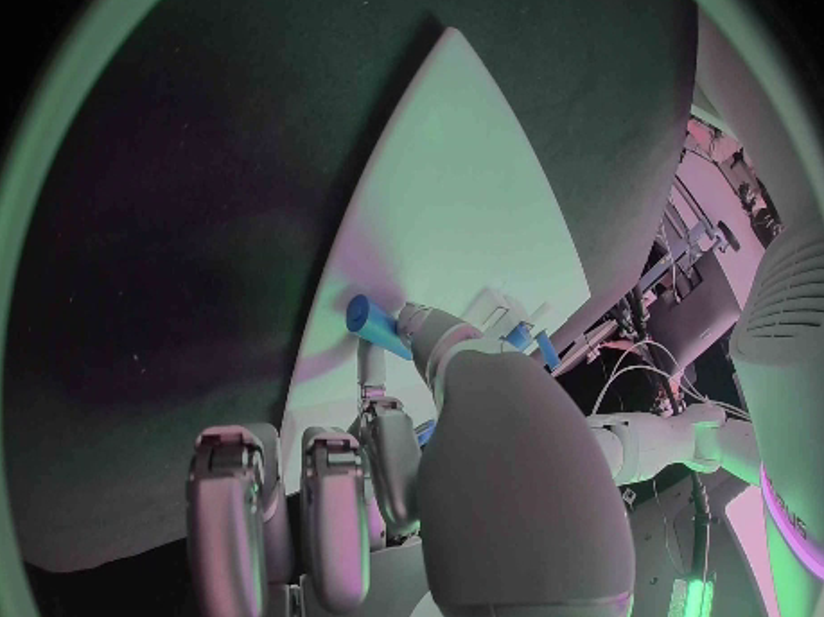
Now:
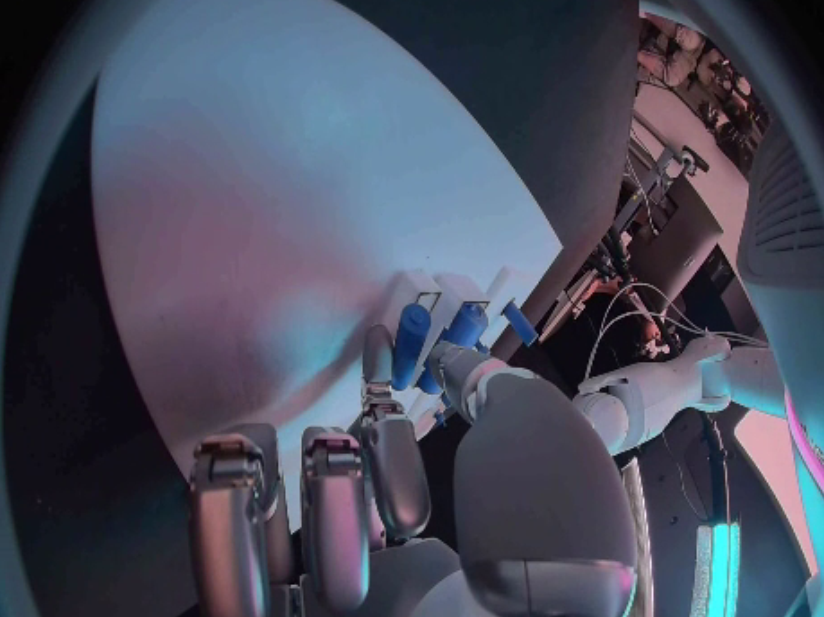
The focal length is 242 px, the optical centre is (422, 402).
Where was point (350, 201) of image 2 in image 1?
[480, 236]
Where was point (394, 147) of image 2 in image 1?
[511, 212]
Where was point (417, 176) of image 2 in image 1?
[516, 231]
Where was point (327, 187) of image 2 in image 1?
[473, 224]
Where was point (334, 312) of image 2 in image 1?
[442, 301]
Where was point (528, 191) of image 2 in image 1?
[575, 249]
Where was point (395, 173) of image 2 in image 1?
[506, 226]
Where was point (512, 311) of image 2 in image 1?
[543, 338]
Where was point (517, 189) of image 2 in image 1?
[568, 248]
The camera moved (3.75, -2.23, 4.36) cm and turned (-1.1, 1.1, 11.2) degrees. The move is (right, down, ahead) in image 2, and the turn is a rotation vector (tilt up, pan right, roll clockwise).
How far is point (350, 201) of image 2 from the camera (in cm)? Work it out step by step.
In image 1: (480, 236)
Lens distortion: too large to triangulate
Depth: about 6.8 cm
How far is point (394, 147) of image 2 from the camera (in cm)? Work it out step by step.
In image 1: (511, 212)
Lens distortion: too large to triangulate
Depth: about 6.3 cm
